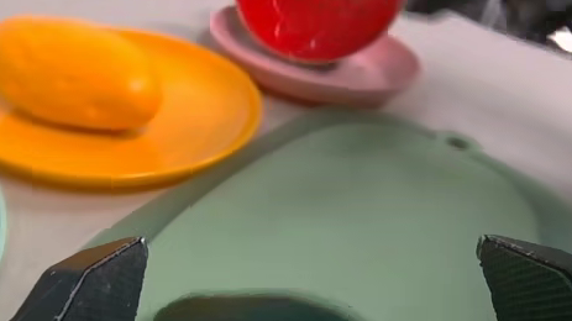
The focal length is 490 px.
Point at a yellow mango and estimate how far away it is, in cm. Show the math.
Location: (67, 72)
Endpoints: (66, 124), (79, 21)
Size in pixels = sqrt((79 - 66)^2 + (124 - 21)^2) = 104 px
Actual size: about 6.1 cm
Distance from the camera = focal length * actual size / size in pixels = 490 * 6.1 / 104 = 28.7 cm
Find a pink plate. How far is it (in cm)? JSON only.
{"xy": [386, 67], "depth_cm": 44.0}
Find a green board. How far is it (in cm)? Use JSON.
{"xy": [361, 214], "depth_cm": 27.3}
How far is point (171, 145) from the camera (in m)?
0.289
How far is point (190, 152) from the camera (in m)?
0.285
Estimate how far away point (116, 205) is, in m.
0.247
